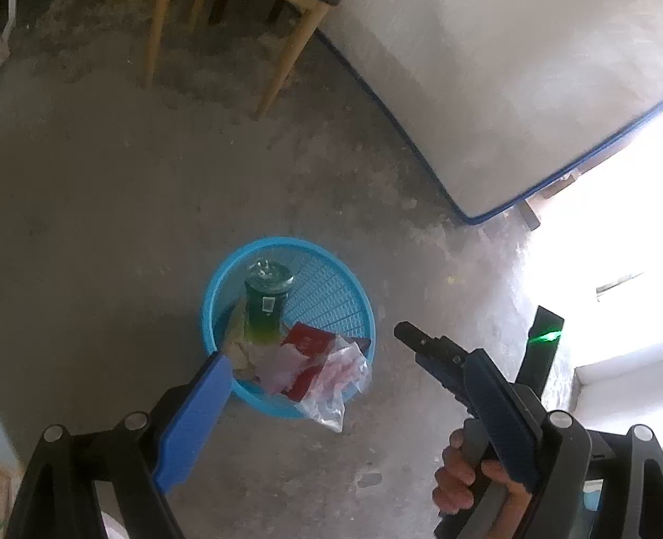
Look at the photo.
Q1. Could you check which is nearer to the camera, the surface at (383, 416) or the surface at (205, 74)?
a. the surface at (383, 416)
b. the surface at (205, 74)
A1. a

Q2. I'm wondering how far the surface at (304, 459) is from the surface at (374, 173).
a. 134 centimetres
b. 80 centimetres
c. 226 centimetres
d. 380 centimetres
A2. b

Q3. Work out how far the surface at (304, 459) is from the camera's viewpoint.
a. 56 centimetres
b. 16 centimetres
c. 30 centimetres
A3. a

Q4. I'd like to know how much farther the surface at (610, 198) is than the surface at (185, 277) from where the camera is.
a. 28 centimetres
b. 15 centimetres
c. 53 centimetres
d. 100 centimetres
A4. d

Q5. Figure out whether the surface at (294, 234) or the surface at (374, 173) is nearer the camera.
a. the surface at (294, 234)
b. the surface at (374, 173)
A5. a

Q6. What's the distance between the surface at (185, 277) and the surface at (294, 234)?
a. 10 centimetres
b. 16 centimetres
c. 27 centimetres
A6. c

